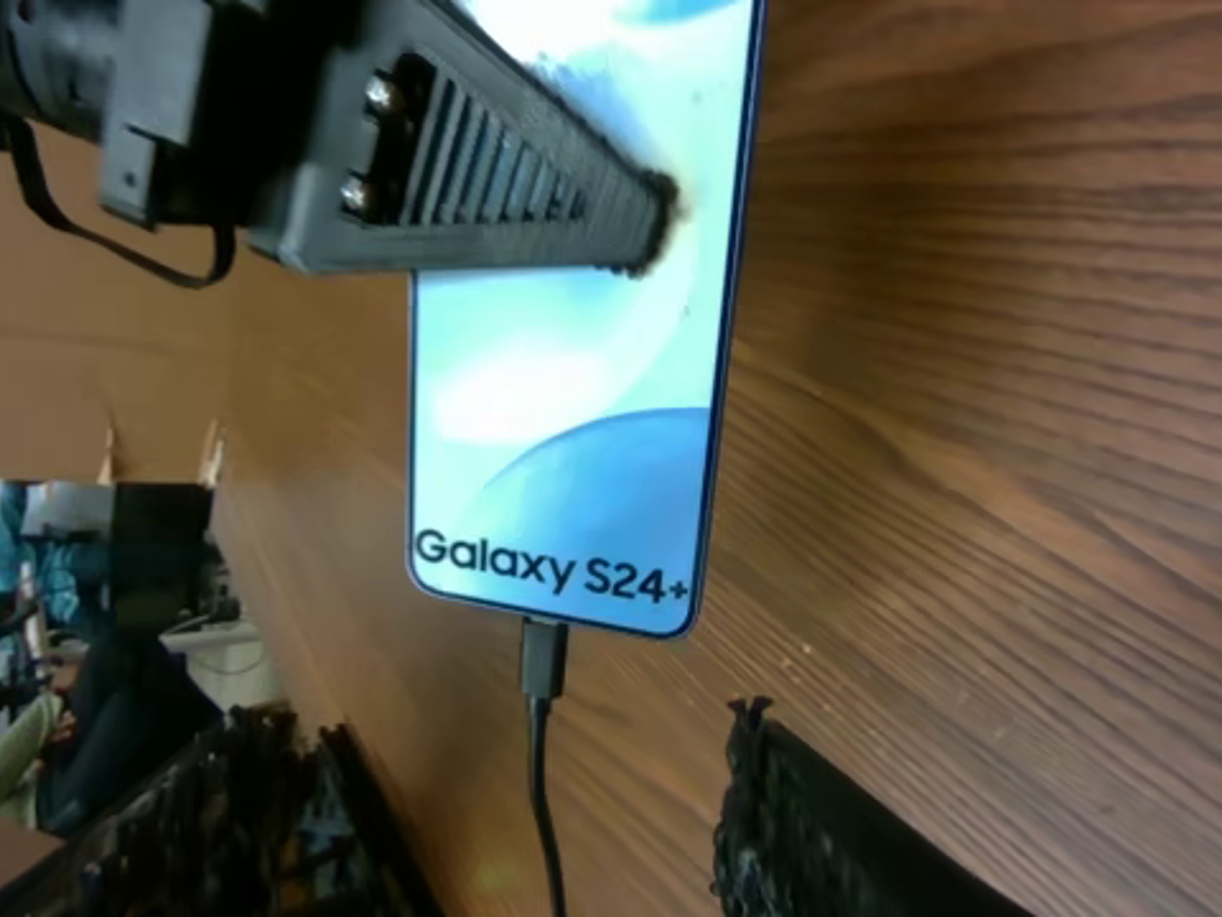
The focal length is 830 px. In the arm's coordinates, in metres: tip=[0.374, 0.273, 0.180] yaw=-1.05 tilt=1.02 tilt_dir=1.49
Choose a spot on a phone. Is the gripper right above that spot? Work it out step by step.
Phone: at (566, 357)
Going straight down, the gripper lands at: (1116, 628)
Offset right in the image ≈ -0.065 m
Offset up in the image ≈ 0.064 m
Image right, in the arm's axes = (cos(yaw), sin(yaw)) = (cos(-1.05), sin(-1.05)) = (0.498, -0.867)
Image up, in the arm's axes = (-sin(yaw), cos(yaw)) = (0.867, 0.498)
Move = offset right * image right + offset up * image up = -0.065 * (0.498, -0.867) + 0.064 * (0.867, 0.498) = (0.023, 0.088) m
Goal = tip + move = (0.374, 0.273) + (0.023, 0.088) = (0.397, 0.361) m
Distance to move = sqrt(0.023^2 + 0.088^2) = 0.091 m
Lined up (within 0.02 m)? 0.091 >= 0.02, so no
